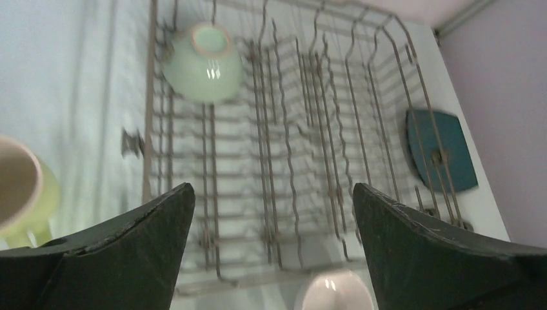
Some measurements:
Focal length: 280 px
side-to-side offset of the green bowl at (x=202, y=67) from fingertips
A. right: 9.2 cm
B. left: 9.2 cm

B.

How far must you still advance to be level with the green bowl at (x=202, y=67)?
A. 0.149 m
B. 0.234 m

B.

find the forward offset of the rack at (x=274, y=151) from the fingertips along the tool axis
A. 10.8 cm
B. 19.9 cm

B.

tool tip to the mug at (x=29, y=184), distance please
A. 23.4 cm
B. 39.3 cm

A.

